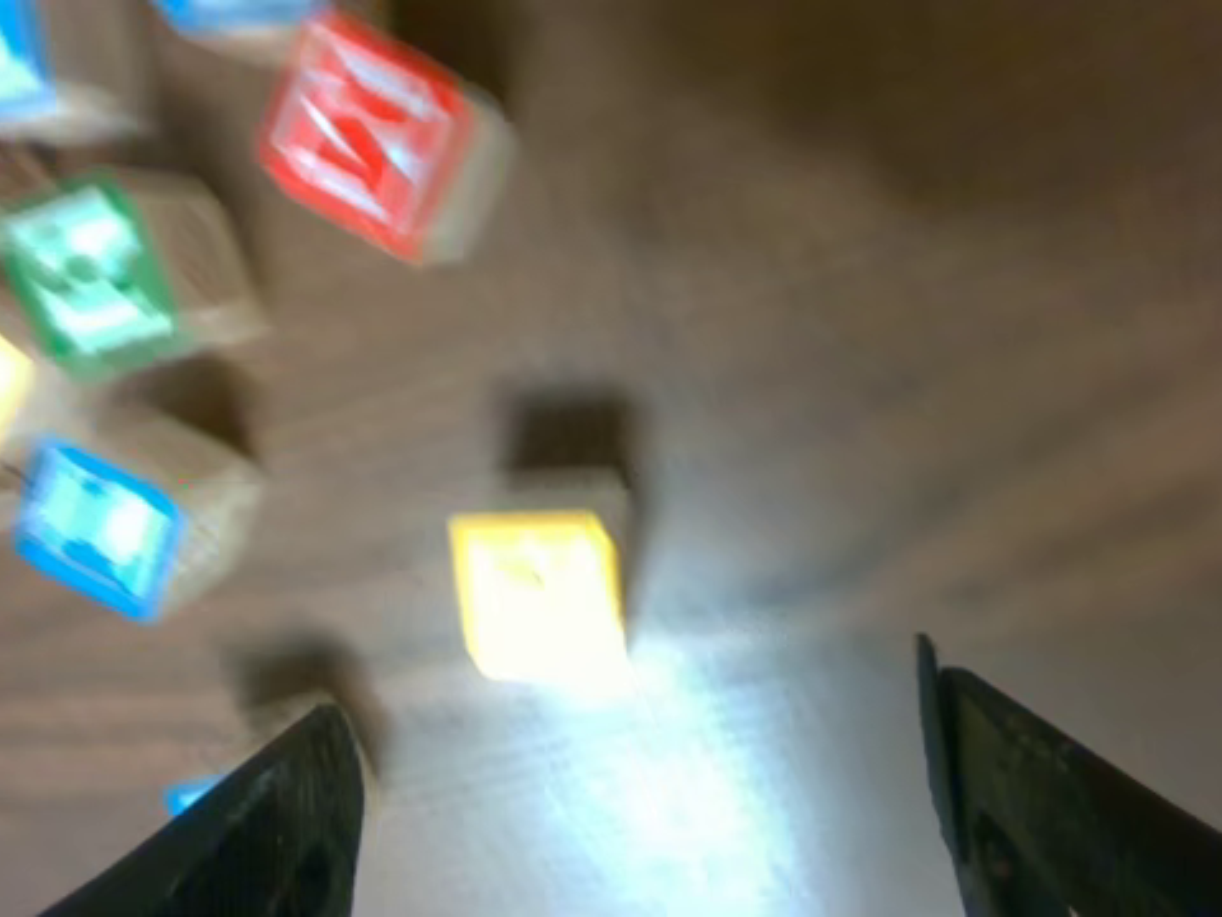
Operator: If a scanner read this picture from top to bottom, which of the wooden cube at 385,149 or the yellow cube at 533,559 would get scanned first?
(A) the yellow cube (B) the wooden cube
Robot: (B)
Operator: Moving the wooden cube at 385,149 the least distance sideways to touch a side border, which border, left or right, would it touch?
(A) right (B) left
Robot: (B)
Operator: Measured horizontally, which side edge of the photo is a longer distance from the wooden cube at 385,149: left or right?
(A) left (B) right
Robot: (B)
